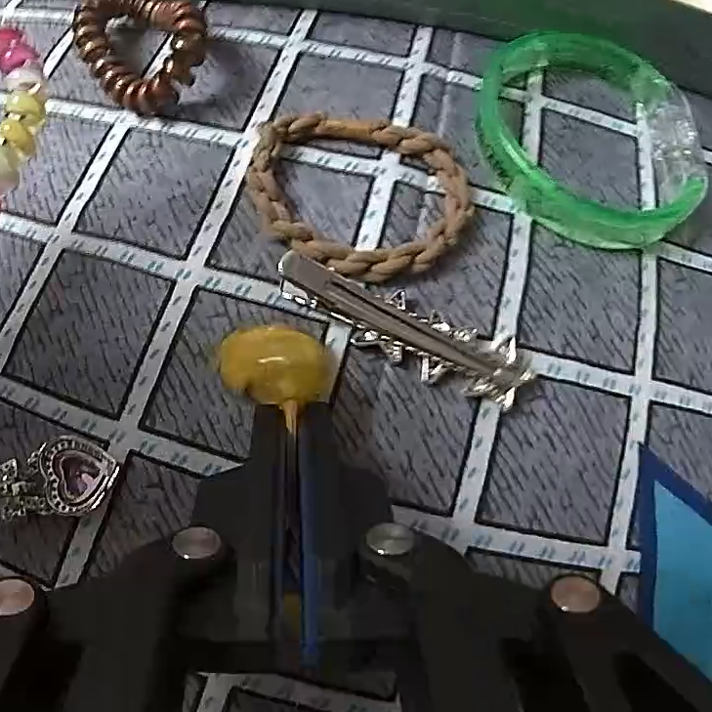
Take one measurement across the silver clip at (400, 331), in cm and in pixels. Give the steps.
Real size ≈ 6.0 cm
Opposite edges: (296, 289), (526, 382)
Size in the image = sqrt((526 - 296)^2 + (382 - 289)^2) = 248 px
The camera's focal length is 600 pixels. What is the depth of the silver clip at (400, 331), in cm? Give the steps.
Distance from the camera = focal length * real size / size in the image = 600 * 6.0 / 248 = 14.5 cm
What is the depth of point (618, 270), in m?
0.144
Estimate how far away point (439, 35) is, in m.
0.184
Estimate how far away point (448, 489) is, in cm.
12.2
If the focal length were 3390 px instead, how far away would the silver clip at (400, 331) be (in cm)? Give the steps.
Distance from the camera = focal length * real size / size in the image = 3390 * 6.0 / 248 = 82.0 cm
